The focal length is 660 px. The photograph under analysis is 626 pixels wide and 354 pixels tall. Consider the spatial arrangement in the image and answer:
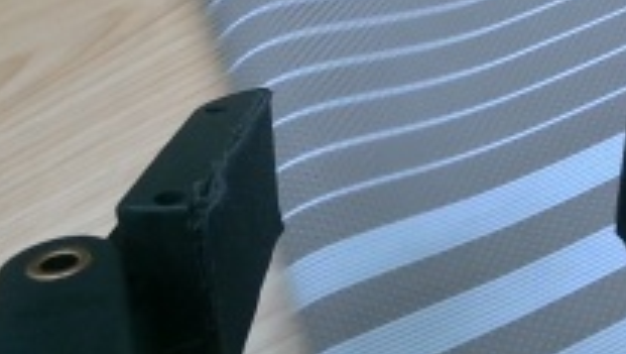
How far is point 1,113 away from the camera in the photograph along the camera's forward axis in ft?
0.758

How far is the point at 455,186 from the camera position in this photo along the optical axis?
0.608 feet

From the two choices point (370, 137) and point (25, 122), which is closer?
point (370, 137)

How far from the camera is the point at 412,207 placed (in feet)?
0.607

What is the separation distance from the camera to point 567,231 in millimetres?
173

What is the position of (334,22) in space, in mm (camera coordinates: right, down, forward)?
(8, -52, 221)

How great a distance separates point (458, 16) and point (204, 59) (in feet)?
0.281

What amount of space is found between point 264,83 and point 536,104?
86mm

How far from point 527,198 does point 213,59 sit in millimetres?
113

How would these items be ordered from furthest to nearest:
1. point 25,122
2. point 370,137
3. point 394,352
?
point 25,122 > point 370,137 > point 394,352

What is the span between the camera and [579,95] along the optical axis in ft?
0.625

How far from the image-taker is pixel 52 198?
0.212 metres

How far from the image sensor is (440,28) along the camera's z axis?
0.694ft

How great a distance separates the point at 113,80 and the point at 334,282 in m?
0.106

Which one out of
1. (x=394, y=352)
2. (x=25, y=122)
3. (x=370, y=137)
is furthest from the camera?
(x=25, y=122)

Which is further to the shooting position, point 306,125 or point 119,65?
point 119,65

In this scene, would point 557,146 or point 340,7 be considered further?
point 340,7

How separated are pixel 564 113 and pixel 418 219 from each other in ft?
0.181

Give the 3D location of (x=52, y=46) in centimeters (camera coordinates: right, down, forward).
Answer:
(-8.8, -4.5, 24.1)

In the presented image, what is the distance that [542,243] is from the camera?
0.567 feet

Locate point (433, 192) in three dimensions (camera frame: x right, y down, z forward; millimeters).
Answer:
(35, 4, 186)

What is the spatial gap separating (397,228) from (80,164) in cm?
10.2

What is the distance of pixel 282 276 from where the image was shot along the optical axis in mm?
185
